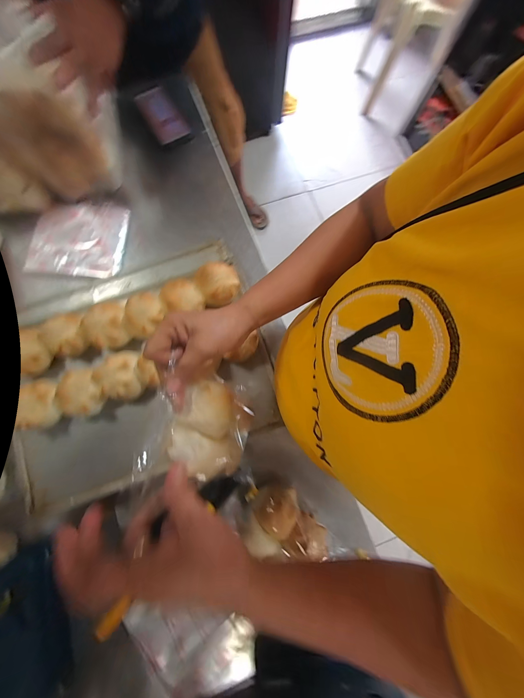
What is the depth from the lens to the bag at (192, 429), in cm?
29.4
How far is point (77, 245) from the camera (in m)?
0.491
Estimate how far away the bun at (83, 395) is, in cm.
40.9
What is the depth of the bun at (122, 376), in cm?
41.7
